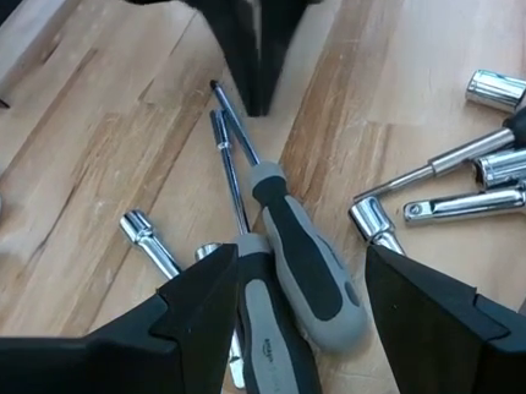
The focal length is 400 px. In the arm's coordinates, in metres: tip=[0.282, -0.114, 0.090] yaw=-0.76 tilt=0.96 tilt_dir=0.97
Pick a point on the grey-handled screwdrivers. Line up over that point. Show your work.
Grey-handled screwdrivers: at (291, 275)
Spot straight below the gripper: (324, 323)
Gap right in the picture ≈ -0.013 m
Gap up in the picture ≈ 0.022 m
Picture right, in the arm's axes = (cos(yaw), sin(yaw)) = (cos(-0.76), sin(-0.76)) = (0.725, -0.689)
Picture up, in the arm's axes = (-sin(yaw), cos(yaw)) = (0.689, 0.725)
Move = gap right × picture right + gap up × picture up = -0.013 × (0.725, -0.689) + 0.022 × (0.689, 0.725) = (0.006, 0.025) m
Goal = tip + move = (0.282, -0.114) + (0.006, 0.025) = (0.288, -0.089) m
Distance to move = √(0.006² + 0.025²) = 0.026 m
Lined up already (within 0.02 m)? 0.026 ≥ 0.02, so no
